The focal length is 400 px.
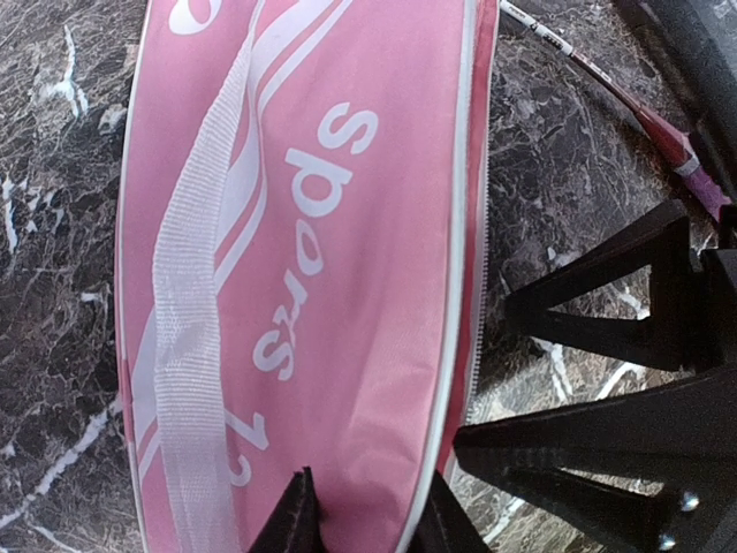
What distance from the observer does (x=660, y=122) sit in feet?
0.565

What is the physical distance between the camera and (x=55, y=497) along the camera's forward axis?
0.128 m

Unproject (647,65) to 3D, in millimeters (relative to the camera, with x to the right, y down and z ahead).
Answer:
(207, -152, 201)

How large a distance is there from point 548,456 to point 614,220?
0.157 m

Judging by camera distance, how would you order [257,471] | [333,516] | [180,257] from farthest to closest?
[180,257], [257,471], [333,516]

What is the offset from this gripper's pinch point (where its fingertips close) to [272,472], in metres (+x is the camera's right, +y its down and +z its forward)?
(-0.030, 0.008, 0.021)

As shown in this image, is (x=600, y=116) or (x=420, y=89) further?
(x=600, y=116)

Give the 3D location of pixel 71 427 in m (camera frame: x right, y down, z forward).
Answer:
(-0.126, 0.066, 0.134)

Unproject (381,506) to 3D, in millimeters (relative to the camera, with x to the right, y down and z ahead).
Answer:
(5, 45, 70)

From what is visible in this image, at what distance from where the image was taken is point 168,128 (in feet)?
0.491

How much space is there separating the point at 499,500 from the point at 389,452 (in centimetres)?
12.7

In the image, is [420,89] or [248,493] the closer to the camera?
[420,89]

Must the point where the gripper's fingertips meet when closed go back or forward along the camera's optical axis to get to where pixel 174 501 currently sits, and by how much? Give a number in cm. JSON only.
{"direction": "forward", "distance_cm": 2.8}

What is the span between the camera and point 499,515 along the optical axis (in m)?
0.157

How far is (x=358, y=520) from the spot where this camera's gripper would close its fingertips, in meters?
0.021

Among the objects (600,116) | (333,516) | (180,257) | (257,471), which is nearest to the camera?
(333,516)

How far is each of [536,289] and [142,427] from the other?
163 millimetres

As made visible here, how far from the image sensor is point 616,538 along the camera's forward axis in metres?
0.073

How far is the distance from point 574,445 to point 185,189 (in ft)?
0.492

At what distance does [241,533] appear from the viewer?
0.398ft

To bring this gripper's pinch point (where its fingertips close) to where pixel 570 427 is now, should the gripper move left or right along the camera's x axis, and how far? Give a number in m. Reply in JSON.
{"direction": "right", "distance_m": 0.044}

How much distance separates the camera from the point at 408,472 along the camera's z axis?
2.70 inches

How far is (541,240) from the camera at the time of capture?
172mm

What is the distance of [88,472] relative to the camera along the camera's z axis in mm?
132

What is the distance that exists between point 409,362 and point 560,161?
158 mm

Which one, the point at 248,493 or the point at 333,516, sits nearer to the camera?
the point at 333,516

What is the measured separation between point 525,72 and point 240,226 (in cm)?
16.8
